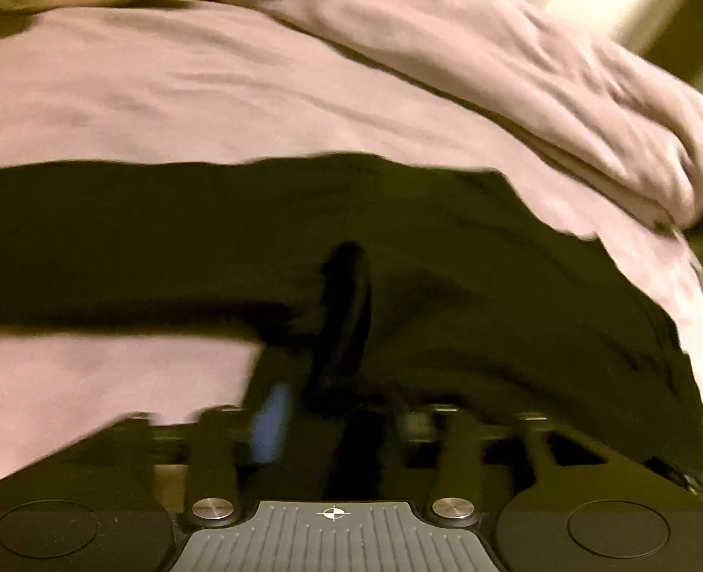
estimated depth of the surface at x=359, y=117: 333 mm
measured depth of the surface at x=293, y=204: 237 mm
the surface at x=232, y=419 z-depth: 95 mm
